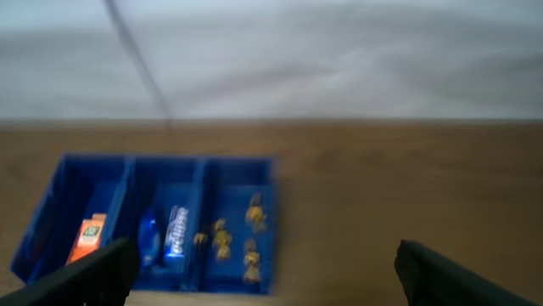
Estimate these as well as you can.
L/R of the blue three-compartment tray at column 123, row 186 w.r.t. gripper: left
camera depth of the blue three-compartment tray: 36.1 centimetres
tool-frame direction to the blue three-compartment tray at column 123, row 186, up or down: down
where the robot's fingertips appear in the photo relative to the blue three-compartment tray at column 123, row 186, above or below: below
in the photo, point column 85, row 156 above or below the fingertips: above
